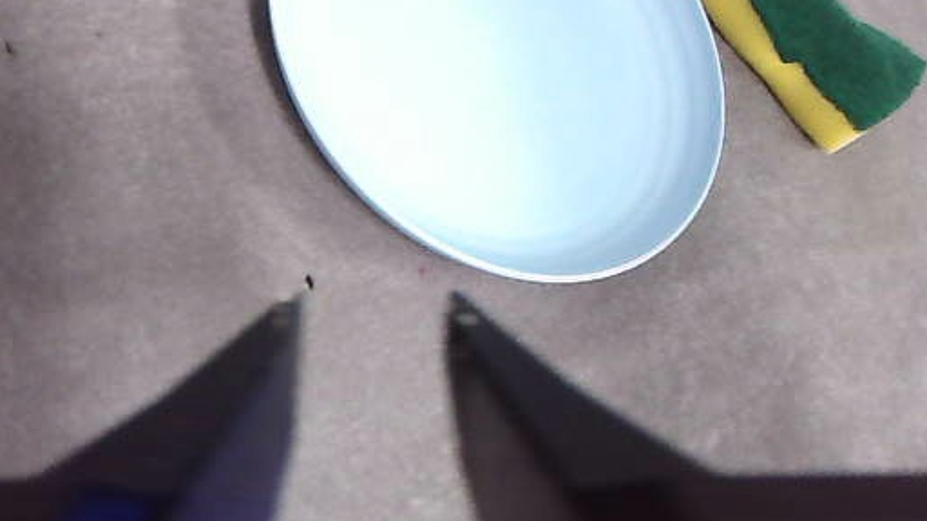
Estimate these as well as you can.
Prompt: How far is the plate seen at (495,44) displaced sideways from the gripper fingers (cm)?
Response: right: 5.0 centimeters

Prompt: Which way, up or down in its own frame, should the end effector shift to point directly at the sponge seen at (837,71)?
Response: down

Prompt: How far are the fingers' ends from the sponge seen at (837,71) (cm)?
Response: 34.5 centimeters

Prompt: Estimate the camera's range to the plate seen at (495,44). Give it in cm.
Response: 34.5 centimeters

